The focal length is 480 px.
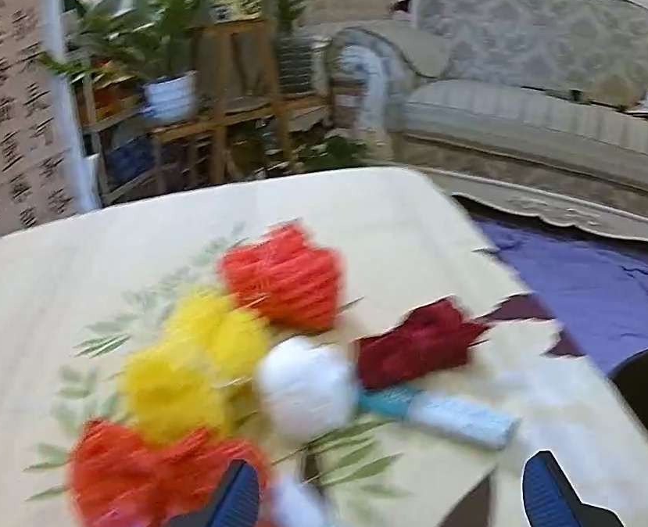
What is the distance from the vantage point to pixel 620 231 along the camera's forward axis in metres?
1.46

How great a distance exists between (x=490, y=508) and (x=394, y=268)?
0.18 m

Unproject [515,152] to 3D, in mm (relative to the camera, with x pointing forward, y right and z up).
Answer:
(1526, 639, 402)

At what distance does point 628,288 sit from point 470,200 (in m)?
0.72

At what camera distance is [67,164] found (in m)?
1.10

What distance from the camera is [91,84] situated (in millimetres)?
1245

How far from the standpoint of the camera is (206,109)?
137.8 cm

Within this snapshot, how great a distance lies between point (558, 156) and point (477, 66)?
78.4cm

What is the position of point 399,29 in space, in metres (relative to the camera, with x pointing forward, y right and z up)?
(1.817, 0.279, 0.989)

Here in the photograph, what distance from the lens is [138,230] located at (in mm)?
401

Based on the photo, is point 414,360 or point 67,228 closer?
point 414,360

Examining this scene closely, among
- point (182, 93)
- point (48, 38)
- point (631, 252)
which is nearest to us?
point (48, 38)

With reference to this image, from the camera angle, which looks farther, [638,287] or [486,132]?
[486,132]

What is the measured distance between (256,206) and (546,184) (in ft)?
4.63

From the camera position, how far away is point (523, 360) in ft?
0.76

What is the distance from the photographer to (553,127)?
1431 millimetres

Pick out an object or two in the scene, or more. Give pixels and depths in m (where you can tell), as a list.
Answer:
- dark red wrapper [419, 342]: 0.215 m
- white net ball [306, 388]

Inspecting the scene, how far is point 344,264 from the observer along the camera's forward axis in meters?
0.32
